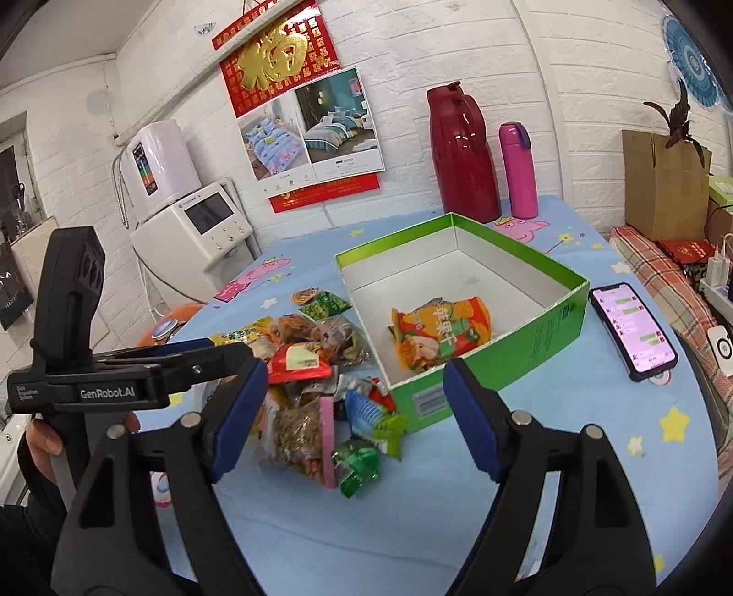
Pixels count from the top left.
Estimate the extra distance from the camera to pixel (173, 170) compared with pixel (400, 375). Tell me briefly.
Looks like 42.1cm.
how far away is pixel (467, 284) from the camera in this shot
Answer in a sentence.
That's 37.5cm.
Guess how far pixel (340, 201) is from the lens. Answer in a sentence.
It's 77.5cm away.
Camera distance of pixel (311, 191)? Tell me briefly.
Estimated at 77.3cm.
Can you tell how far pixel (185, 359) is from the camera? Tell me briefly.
Approximately 12.6cm.
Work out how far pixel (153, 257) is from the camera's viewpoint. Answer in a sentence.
It's about 84.1cm away.
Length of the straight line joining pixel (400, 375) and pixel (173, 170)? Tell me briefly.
Roughly 87.4cm in a straight line.
